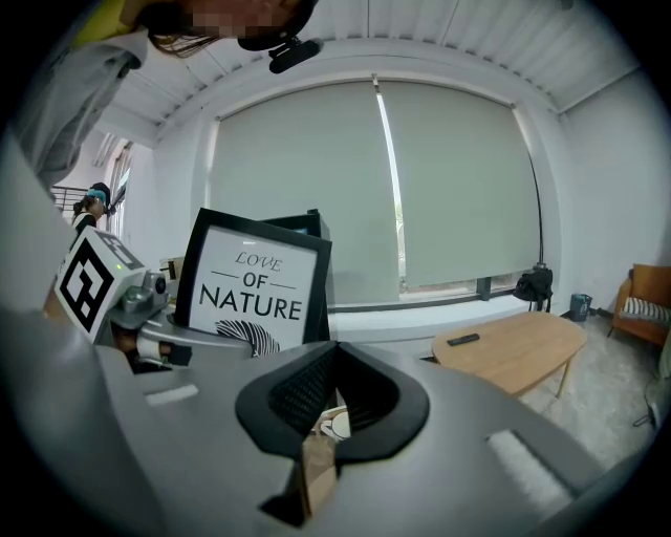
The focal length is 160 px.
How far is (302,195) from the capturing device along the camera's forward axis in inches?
44.61

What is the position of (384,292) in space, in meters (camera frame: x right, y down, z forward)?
(0.340, 0.214, 1.147)

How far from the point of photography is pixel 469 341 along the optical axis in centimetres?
58.7

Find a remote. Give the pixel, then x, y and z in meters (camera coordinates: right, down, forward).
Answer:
(461, 339), at (0.600, 0.370, 0.613)

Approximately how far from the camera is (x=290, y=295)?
6.74 inches

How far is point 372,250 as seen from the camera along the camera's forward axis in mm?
1122

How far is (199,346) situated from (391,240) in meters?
1.142

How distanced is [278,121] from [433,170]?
1390 millimetres

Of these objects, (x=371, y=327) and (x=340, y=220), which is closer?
(x=371, y=327)

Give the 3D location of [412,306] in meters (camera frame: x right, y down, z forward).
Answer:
(0.607, 0.357, 1.209)

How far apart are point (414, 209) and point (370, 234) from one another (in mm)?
377

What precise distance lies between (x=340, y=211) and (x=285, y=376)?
1.139m

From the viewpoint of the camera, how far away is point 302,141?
108.3cm

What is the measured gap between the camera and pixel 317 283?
0.185 meters

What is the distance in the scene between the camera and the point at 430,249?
1.071m

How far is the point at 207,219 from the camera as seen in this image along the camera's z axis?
0.454ft

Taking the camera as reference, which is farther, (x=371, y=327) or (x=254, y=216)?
(x=254, y=216)

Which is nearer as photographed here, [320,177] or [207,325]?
[207,325]
